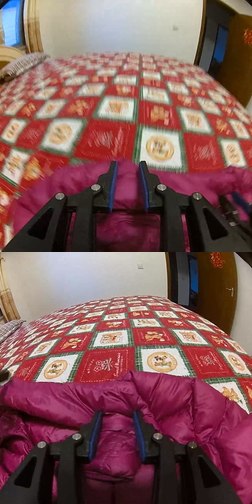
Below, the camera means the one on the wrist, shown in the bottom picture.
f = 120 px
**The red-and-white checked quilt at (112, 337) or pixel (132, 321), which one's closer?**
the red-and-white checked quilt at (112, 337)

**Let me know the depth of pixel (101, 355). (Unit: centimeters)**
~20.0 centimeters

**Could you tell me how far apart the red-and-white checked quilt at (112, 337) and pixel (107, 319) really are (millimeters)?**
~146 millimeters

